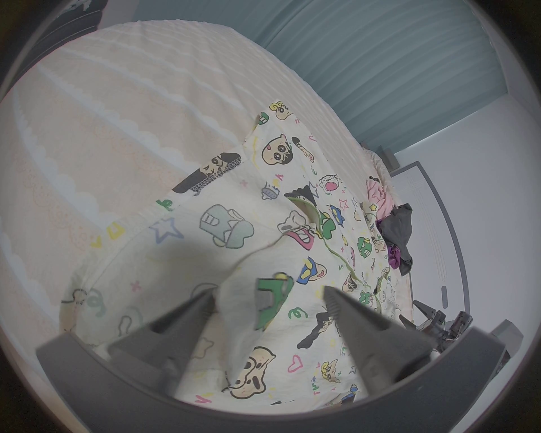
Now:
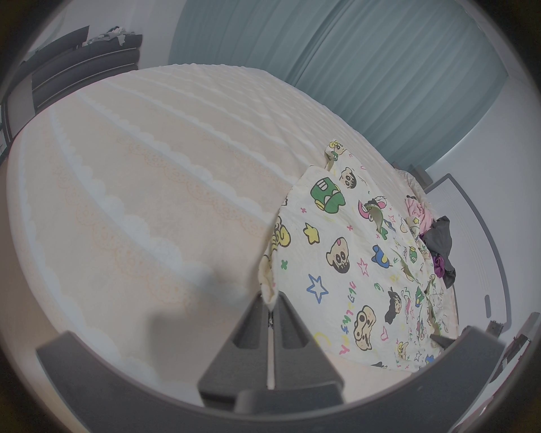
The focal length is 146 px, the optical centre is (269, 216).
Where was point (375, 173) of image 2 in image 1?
[334, 148]
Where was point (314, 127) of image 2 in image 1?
[260, 86]
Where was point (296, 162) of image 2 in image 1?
[194, 127]
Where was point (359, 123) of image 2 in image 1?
[332, 95]
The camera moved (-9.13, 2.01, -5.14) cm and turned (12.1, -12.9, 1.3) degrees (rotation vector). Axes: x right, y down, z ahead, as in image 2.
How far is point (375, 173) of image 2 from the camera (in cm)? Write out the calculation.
Match in image 1: (334, 148)
Lens distortion: too large to triangulate
Depth ≈ 45.5 cm
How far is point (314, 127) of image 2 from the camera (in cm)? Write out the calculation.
Match in image 1: (260, 86)
Lens distortion: too large to triangulate
Depth ≈ 37.4 cm
